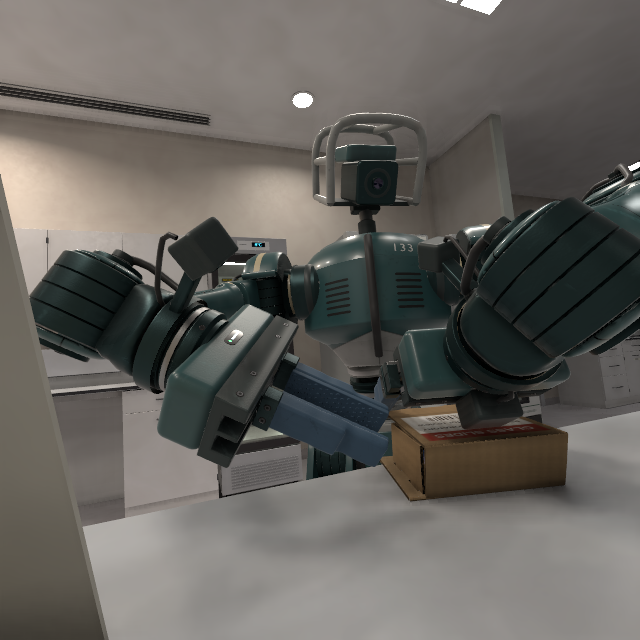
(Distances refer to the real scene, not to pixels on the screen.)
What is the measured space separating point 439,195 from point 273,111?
2.189m

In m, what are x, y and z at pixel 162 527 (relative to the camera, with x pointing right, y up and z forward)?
(-0.108, -0.143, 0.240)

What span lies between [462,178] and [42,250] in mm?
4028

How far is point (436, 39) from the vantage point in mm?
2606

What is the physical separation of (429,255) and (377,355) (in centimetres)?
39.9

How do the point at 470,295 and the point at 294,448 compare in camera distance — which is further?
the point at 294,448

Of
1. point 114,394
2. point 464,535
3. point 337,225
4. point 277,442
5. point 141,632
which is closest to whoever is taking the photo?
point 141,632

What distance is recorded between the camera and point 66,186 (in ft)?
9.965

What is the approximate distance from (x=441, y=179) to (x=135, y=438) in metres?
4.128

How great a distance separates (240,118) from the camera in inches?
129.45

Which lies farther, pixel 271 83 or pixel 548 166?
pixel 548 166

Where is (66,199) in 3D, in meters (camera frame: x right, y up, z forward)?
(-2.196, 1.044, 3.025)

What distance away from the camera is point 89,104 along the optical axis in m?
2.964

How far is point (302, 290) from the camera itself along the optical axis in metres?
0.678

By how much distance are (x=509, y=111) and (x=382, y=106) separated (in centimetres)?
132.9

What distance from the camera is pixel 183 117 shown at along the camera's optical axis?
10.539ft

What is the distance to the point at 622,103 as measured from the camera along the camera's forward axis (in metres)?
3.507

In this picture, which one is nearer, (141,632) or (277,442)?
(141,632)

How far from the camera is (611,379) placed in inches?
185.35

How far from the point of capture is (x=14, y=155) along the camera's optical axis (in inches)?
115.53

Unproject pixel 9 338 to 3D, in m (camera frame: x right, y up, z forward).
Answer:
(-0.065, -0.004, 0.074)

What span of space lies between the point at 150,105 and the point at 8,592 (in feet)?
12.417

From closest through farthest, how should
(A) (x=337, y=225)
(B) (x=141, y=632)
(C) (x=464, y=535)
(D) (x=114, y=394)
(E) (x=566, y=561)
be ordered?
(B) (x=141, y=632) → (E) (x=566, y=561) → (C) (x=464, y=535) → (D) (x=114, y=394) → (A) (x=337, y=225)
